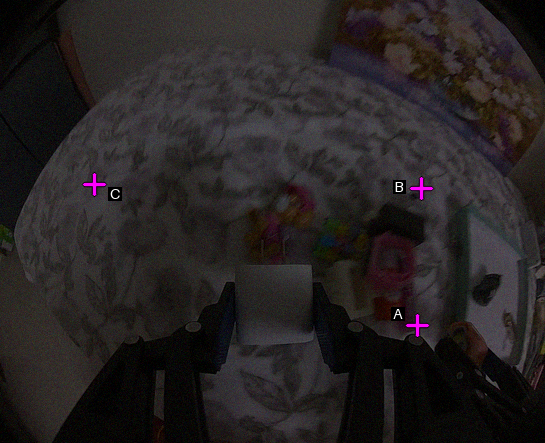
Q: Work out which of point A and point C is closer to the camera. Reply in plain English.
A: Point A, by the look of it.
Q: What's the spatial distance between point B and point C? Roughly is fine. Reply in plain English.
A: I'd say 0.48 m.
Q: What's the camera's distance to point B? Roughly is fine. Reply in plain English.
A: 0.24 m from the camera.
